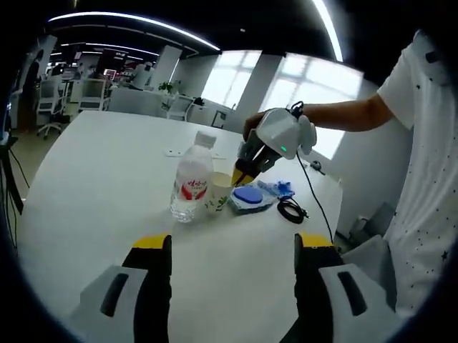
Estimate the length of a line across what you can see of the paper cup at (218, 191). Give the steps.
Actual size ≈ 9.5 cm
Edges: (214, 213), (223, 173)
Size in pixels = √((223 - 214)² + (213 - 173)²) = 41 px
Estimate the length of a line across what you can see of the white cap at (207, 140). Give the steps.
Actual size ≈ 3.1 cm
Edges: (195, 136), (214, 143)
Size in pixels = √((214 - 195)² + (143 - 136)²) = 20 px
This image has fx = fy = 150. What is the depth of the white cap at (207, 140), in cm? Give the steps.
Depth = focal length · actual size / size in pixels = 150 · 3.1 / 20 = 23.2 cm
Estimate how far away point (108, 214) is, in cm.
19.4
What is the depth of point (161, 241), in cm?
8.9
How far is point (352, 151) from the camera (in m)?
1.823
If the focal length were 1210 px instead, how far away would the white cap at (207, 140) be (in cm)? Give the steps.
Depth = focal length · actual size / size in pixels = 1210 · 3.1 / 20 = 187.6 cm
